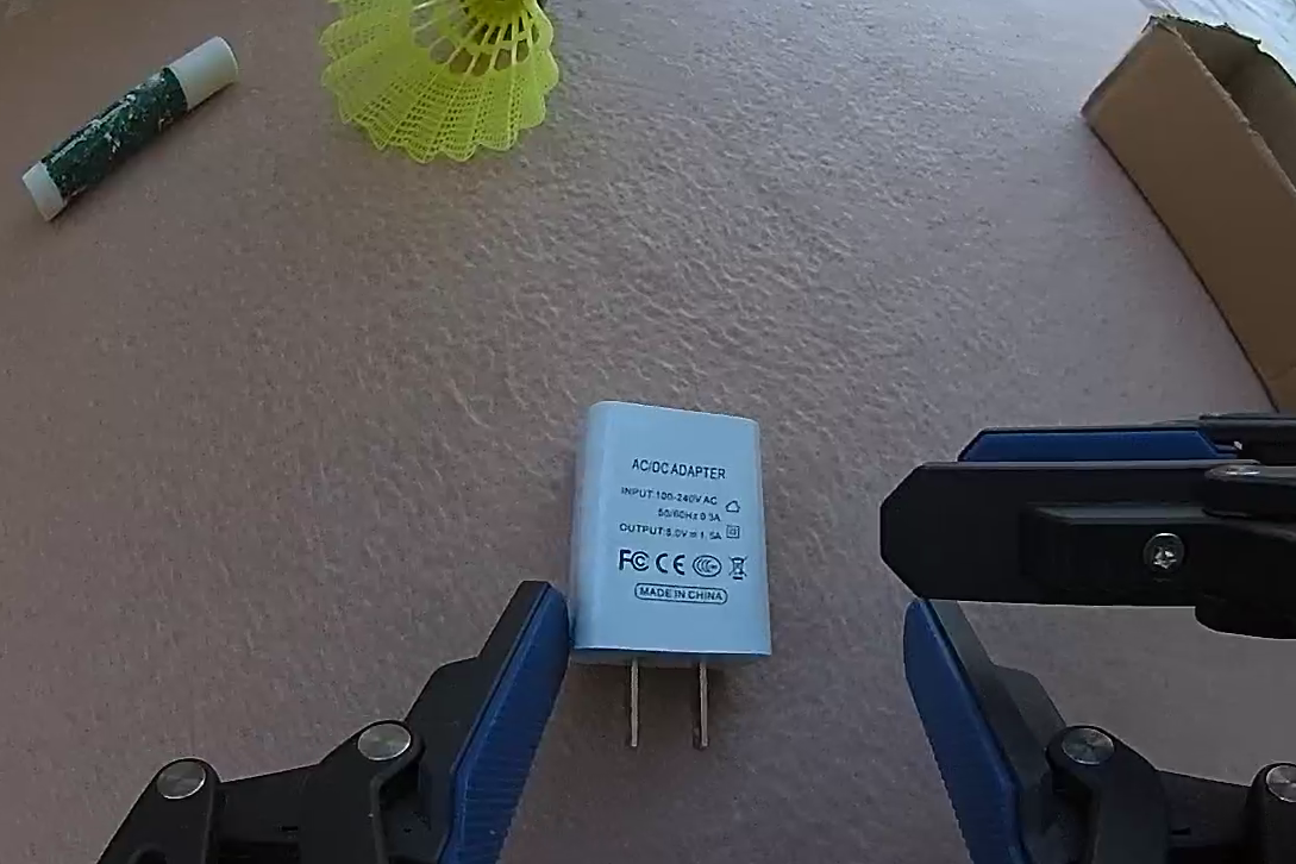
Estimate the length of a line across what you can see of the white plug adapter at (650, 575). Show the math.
Actual size ≈ 3.5 cm
Edge pixels: (568, 575), (768, 575)
Size in the image = 768 − 568 = 200 px
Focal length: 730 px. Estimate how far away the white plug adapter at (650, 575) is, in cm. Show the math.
Depth = focal length × actual size ÷ size in the image = 730 × 3.5 ÷ 200 = 12.8 cm
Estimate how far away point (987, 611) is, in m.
0.167
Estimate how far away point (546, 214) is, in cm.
17.5
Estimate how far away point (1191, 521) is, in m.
0.073
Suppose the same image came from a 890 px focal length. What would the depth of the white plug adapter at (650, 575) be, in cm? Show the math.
Depth = focal length × actual size ÷ size in the image = 890 × 3.5 ÷ 200 = 15.6 cm
